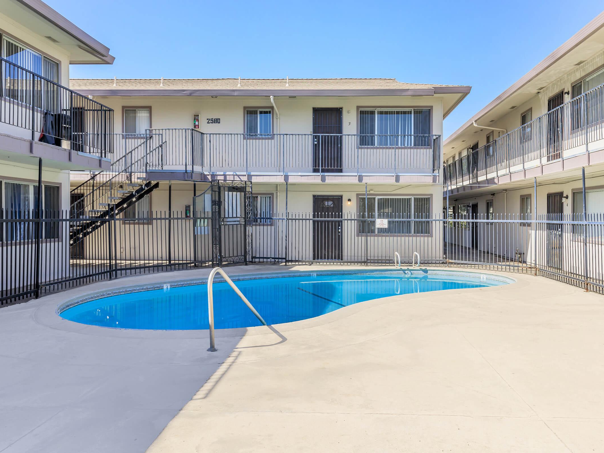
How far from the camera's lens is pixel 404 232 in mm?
15201

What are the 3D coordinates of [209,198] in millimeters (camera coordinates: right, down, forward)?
(-3125, -966, 13606)

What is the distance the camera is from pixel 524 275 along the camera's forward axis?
38.4 ft

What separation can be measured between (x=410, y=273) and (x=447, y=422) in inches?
384

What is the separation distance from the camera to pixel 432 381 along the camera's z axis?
13.1ft

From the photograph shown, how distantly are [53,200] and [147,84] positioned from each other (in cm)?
702

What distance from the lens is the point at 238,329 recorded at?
587 centimetres

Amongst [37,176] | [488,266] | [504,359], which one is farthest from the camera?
[488,266]

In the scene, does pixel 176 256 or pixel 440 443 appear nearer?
pixel 440 443

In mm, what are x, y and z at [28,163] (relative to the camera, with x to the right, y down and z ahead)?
(-6639, -1531, 9698)

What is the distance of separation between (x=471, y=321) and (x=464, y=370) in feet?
7.55

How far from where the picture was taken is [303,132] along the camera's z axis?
15.2 m

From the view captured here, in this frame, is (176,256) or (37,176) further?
(176,256)

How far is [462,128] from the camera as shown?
1928 centimetres

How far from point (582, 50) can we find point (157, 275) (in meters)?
12.8

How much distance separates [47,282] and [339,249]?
9.59m

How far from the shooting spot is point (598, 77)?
11195mm

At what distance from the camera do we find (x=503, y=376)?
13.5ft

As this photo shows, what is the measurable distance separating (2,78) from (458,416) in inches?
424

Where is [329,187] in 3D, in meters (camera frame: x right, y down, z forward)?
(1.03, -1.46, 15.11)

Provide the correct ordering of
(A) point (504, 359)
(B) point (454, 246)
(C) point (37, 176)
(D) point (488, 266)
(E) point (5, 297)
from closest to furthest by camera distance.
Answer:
(A) point (504, 359) < (E) point (5, 297) < (C) point (37, 176) < (D) point (488, 266) < (B) point (454, 246)

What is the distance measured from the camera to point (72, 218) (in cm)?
924

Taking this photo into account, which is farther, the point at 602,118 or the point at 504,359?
the point at 602,118
